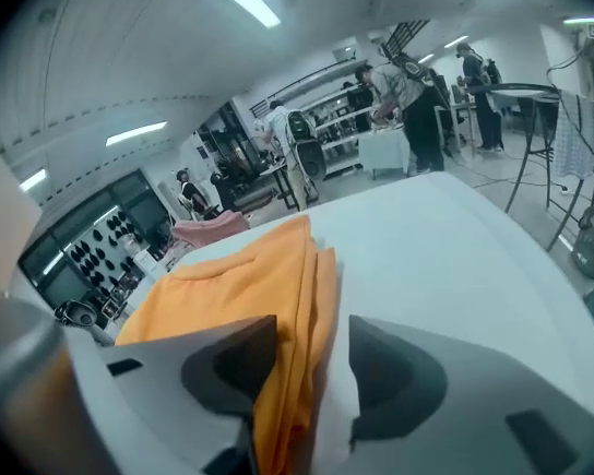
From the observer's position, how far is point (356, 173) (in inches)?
107.33

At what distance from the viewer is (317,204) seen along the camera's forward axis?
2381mm

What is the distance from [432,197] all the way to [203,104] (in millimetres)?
4518

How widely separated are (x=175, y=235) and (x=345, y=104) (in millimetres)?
3219

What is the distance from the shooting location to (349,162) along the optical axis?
9.390 ft

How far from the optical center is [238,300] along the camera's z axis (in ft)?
0.467

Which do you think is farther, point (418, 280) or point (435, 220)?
point (435, 220)

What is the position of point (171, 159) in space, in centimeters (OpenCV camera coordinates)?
(-348.6, -211.0, 375.8)

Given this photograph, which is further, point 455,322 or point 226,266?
point 226,266

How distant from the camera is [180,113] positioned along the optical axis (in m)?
2.628

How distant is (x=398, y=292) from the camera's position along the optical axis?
0.394ft

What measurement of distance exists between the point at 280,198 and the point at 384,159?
2352 mm

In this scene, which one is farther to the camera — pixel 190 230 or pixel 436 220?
pixel 190 230

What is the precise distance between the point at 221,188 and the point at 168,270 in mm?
2463

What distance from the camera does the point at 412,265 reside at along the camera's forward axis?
5.13 inches

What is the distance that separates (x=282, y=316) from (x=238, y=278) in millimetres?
91

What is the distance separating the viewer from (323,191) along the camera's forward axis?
6.767 feet

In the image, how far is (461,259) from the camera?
10.5 centimetres

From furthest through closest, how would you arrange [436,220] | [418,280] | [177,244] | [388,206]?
[177,244]
[388,206]
[436,220]
[418,280]

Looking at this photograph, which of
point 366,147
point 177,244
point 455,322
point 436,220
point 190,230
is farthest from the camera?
point 177,244

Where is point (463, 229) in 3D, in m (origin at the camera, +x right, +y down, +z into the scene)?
(0.172, -0.008, 0.123)

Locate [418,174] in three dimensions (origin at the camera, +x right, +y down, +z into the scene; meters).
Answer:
(1.515, -0.805, 1.671)

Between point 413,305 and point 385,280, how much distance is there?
35 mm
